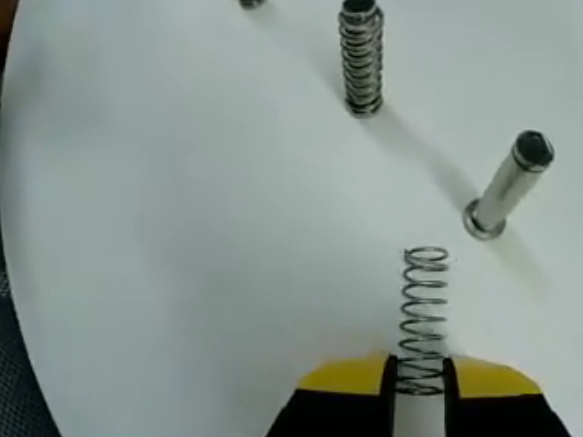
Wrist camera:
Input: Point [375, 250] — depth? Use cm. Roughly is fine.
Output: Roughly 14 centimeters from the viewpoint.
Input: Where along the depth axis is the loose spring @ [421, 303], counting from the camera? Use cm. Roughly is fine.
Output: The camera is 13 centimeters from the loose spring @ [421, 303].
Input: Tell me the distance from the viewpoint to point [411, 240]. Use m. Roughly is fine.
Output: Looks like 0.14 meters.
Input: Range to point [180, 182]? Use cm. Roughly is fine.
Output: That's 17 centimeters.
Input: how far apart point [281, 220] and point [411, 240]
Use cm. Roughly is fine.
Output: I'd say 5 centimeters.
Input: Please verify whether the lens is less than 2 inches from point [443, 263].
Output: Nope.
